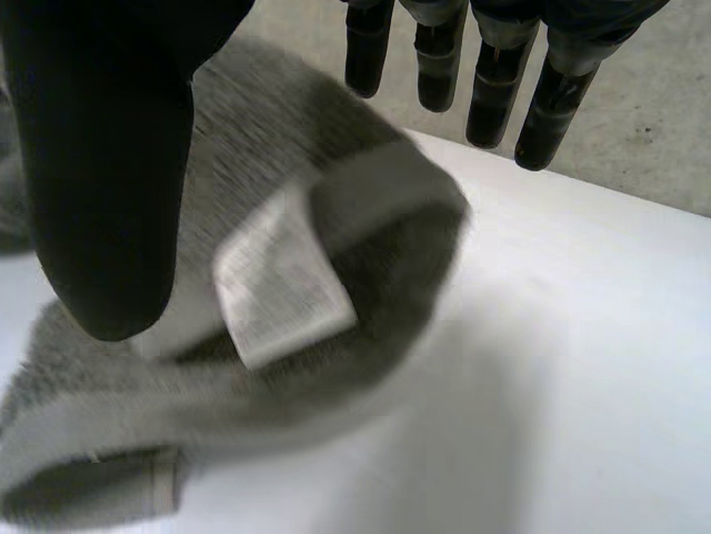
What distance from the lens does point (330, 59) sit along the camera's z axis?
28.86 inches

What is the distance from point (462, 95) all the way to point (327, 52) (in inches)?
9.88

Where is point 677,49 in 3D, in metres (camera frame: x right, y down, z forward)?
(0.358, -0.235, 0.477)

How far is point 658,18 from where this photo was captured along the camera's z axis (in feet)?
1.566

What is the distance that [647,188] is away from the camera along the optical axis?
0.535 metres

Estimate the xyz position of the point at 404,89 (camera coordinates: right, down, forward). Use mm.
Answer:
(82, -268, 674)

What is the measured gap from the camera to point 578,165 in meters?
0.570

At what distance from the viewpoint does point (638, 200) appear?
522mm

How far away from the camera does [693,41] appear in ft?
1.532

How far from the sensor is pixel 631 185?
0.543 m

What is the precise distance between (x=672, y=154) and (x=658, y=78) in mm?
88

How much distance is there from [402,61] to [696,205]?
0.433 meters

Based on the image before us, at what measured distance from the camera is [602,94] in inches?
20.84

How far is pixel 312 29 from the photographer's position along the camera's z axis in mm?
733

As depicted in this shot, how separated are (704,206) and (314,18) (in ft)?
2.042

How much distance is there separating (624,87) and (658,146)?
0.080m

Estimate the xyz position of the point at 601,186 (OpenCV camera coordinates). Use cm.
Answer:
(32.3, -9.9, 56.2)
